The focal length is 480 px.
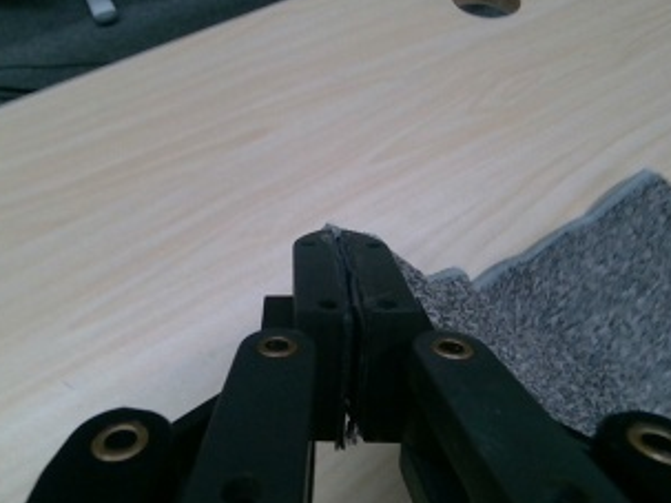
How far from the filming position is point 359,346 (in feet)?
0.28

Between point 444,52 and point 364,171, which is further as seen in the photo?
point 444,52

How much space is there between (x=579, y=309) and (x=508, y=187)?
2.98 inches

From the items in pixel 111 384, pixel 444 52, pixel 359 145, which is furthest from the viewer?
pixel 444 52

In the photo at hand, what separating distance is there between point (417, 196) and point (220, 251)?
0.11 metres

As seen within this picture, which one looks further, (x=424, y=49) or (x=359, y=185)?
(x=424, y=49)

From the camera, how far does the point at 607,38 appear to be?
343mm

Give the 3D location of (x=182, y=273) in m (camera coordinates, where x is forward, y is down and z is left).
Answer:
(0.233, 0.011, 0.076)

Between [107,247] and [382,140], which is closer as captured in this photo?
[107,247]

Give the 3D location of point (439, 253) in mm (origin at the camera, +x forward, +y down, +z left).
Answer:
(244, 1, -51)

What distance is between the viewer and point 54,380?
0.20 m

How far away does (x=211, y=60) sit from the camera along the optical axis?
0.32 metres

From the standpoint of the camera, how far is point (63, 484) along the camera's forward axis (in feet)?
0.17

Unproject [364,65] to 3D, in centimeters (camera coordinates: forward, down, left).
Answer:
(32.4, -12.5, -1.9)

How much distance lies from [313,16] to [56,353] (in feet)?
0.94

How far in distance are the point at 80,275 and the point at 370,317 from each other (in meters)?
0.20

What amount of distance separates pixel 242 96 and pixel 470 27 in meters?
0.17

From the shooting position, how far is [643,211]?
0.836 ft

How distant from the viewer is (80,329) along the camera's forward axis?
0.707 feet

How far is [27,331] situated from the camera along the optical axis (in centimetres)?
21.4

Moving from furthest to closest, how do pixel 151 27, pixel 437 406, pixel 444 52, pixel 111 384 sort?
pixel 151 27
pixel 444 52
pixel 111 384
pixel 437 406

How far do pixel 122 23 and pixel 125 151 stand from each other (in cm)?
147.2

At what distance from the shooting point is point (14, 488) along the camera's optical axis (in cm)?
17.9
